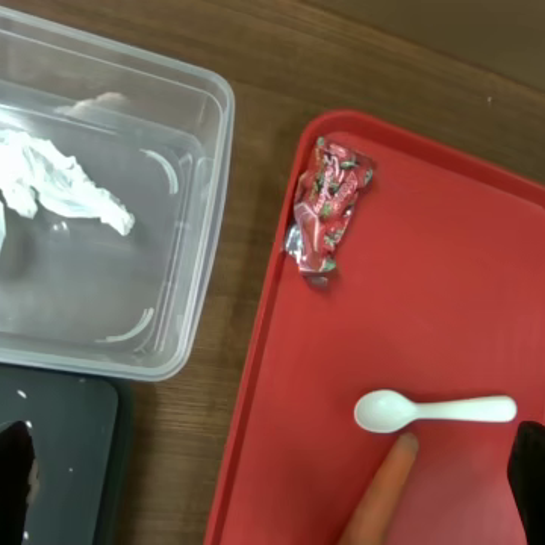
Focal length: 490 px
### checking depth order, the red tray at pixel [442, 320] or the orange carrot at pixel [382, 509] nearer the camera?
the orange carrot

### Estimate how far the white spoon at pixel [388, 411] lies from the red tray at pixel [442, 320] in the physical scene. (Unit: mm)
98mm

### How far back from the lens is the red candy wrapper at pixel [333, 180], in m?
0.403m

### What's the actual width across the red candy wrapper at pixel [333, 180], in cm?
4.8cm

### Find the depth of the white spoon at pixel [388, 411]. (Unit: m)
0.386m

